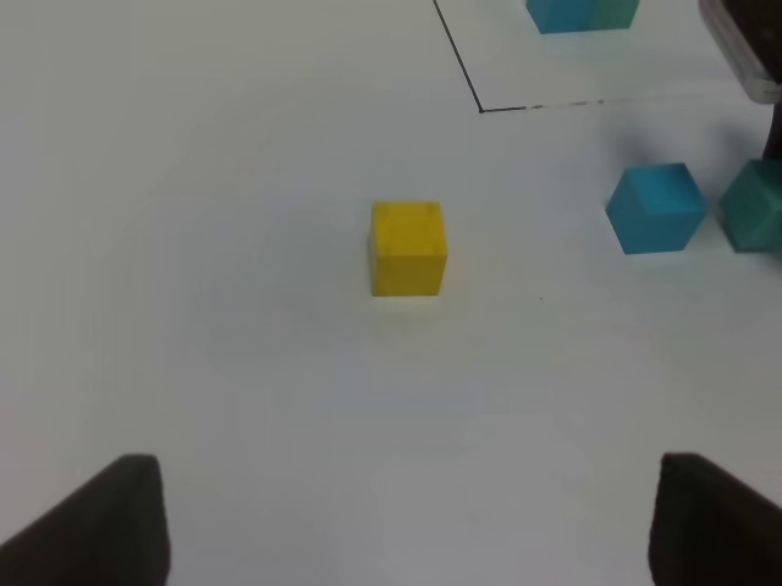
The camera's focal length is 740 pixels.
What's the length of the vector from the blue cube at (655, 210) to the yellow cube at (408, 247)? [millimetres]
154 mm
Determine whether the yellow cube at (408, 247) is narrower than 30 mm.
No
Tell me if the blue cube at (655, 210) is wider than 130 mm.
No
